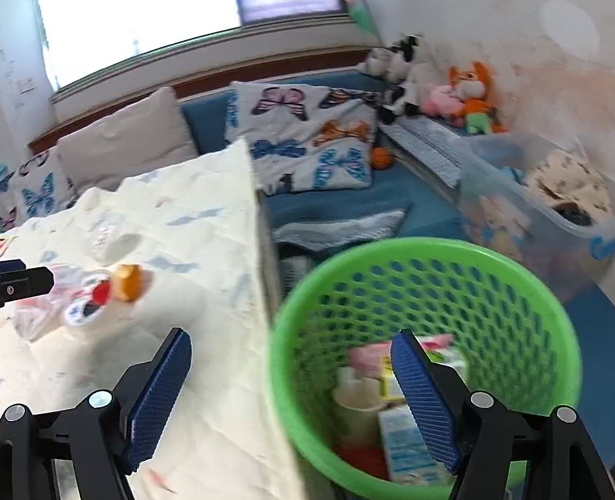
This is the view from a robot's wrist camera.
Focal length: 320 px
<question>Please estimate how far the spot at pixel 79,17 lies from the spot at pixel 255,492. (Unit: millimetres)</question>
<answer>Approximately 2494 millimeters.</answer>
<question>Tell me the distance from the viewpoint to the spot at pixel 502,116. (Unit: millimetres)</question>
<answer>Its depth is about 840 millimeters.</answer>
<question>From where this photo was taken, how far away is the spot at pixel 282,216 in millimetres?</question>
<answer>The depth is 1021 millimeters.</answer>
